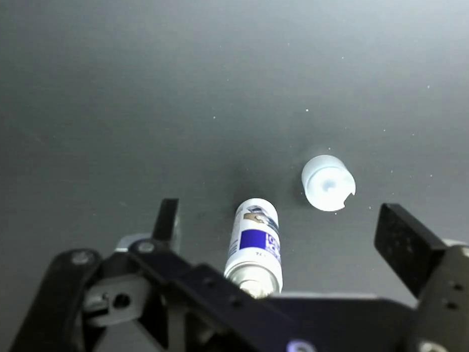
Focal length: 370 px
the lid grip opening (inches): 2.3
